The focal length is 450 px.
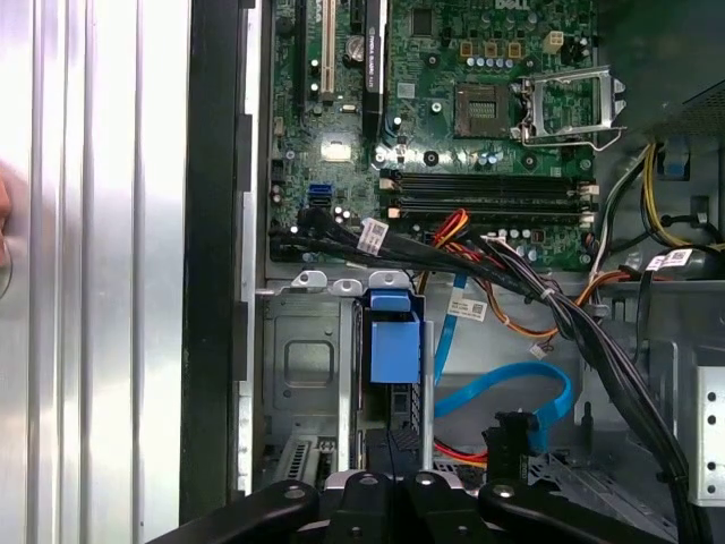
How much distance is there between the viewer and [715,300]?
0.738 feet

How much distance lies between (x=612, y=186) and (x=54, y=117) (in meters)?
0.440

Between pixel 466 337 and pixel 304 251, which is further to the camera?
pixel 466 337

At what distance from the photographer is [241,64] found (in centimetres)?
18.3

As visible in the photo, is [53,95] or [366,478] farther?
[53,95]

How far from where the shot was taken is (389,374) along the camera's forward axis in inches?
7.64

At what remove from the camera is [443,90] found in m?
0.339

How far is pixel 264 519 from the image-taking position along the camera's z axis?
0.312 ft

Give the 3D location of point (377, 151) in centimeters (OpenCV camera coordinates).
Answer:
(1.3, -9.4, 33.7)

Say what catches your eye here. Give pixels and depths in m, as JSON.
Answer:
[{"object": "caddy", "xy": [393, 340], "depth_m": 0.195}]

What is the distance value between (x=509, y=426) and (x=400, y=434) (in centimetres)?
5.1

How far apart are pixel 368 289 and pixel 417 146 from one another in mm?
181

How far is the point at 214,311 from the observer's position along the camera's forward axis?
17.5cm

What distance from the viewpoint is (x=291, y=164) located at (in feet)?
1.096

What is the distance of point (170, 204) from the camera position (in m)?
0.351

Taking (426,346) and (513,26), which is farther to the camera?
(513,26)

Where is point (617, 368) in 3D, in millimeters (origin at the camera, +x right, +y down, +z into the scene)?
(140, 50, 241)

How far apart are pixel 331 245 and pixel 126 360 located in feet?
0.654
